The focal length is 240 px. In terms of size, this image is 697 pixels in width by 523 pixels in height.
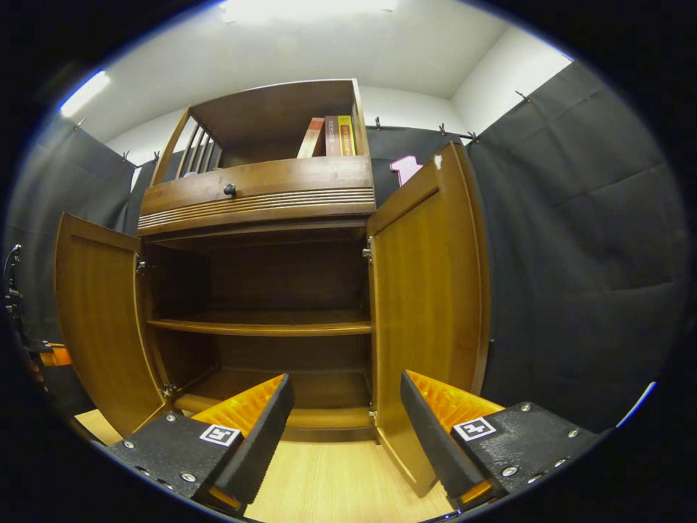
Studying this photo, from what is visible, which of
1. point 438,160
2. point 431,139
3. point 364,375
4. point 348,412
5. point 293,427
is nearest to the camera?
point 438,160

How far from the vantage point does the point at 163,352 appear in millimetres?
442

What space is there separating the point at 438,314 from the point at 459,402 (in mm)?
124

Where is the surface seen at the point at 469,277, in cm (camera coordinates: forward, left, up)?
(15.8, -9.1, -1.3)

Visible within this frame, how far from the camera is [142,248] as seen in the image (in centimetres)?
41.4

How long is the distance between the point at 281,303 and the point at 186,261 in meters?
0.387

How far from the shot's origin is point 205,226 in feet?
1.328

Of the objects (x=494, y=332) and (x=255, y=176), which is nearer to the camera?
(x=255, y=176)

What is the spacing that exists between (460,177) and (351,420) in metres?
0.612

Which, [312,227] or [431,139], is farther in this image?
[431,139]

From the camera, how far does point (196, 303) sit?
68.1 cm

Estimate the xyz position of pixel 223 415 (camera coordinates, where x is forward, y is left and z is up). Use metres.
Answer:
(0.075, 0.059, -0.083)

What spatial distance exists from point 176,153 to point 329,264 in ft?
3.710

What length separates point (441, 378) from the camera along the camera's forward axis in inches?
7.34

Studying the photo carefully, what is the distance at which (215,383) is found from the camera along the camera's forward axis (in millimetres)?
609

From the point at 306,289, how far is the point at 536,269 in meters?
0.921

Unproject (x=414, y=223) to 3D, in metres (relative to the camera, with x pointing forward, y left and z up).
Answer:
(0.252, -0.074, 0.049)

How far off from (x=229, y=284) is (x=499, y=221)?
1215 mm

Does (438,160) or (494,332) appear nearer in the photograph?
(438,160)

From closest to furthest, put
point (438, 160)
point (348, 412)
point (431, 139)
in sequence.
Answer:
point (438, 160)
point (348, 412)
point (431, 139)

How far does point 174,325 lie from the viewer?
412mm

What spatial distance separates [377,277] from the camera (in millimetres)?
413

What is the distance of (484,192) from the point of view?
1002mm
